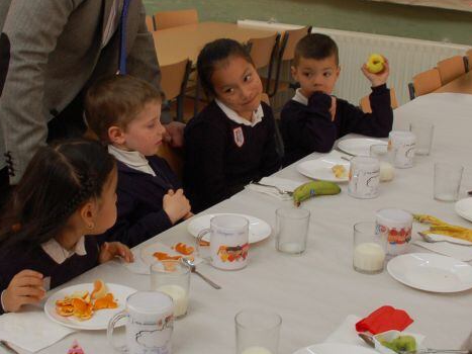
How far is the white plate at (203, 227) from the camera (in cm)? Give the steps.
Edge pixels: (185, 224), (272, 229)
True span ≈ 23.3 cm
Apparent span = √((272 - 185)² + (229 - 224)²) = 87 px
Focal length ≈ 770 px
Depth = focal length × true span / apparent span = 770 × 23.3 / 87 = 206.2 cm
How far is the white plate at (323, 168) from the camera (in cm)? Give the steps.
Edge pixels: (296, 165), (349, 171)
True span ≈ 18.3 cm
Apparent span = √((349 - 296)² + (171 - 165)²) = 53 px
Depth = focal length × true span / apparent span = 770 × 18.3 / 53 = 265.9 cm
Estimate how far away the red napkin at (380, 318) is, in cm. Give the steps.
Edge pixels: (354, 327), (413, 319)
True span ≈ 12.2 cm
Apparent span = √((413 - 354)² + (327 - 319)²) = 60 px
Depth = focal length × true span / apparent span = 770 × 12.2 / 60 = 156.6 cm
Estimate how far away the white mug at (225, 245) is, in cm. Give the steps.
Edge pixels: (228, 213), (228, 270)
True span ≈ 13.6 cm
Apparent span = 270 - 213 = 57 px
Depth = focal length × true span / apparent span = 770 × 13.6 / 57 = 183.7 cm
